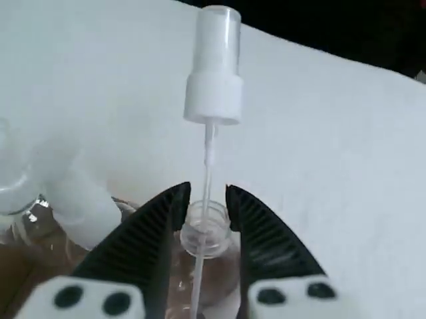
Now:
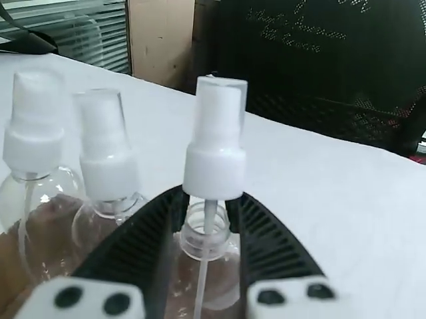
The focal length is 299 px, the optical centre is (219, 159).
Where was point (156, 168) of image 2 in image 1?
[146, 102]
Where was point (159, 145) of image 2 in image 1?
[147, 69]
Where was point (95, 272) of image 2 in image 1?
on the gripper
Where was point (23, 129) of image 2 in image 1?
out of view
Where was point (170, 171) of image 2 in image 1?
[161, 104]
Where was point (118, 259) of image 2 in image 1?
on the gripper
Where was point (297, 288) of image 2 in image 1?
on the gripper
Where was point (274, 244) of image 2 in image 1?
on the gripper
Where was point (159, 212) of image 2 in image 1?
on the gripper
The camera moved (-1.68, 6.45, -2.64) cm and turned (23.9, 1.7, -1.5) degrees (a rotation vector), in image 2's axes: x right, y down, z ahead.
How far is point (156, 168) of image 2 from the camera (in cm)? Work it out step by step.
Same point in image 1: (146, 102)
Lens distortion: small
With the camera's turn undone = (146, 102) rotated by (-23.9, -1.7, 1.5) degrees = (136, 227)
Parallax in y = 227 − 168 = 59 px
Pixels from centre = 227 − 159 = 68 px
Depth = (focal length × move down − pixels from centre × move ahead) ÷ parallax = (299 × 6.45 − 68 × (-2.64)) ÷ 59 = (1928.55 − (-179.52)) ÷ 59 = 2108.07 ÷ 59 = 35.7 cm
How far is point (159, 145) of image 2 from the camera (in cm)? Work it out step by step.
Same point in image 1: (147, 69)
Lens distortion: small
With the camera's turn undone = (147, 69) rotated by (-23.9, -1.7, 1.5) degrees = (141, 194)
Parallax in y = 194 − 145 = 49 px
Pixels from centre = 194 − 159 = 35 px
Depth = (focal length × move down − pixels from centre × move ahead) ÷ parallax = (299 × 6.45 − 35 × (-2.64)) ÷ 49 = (1928.55 − (-92.4)) ÷ 49 = 2020.95 ÷ 49 = 41.2 cm
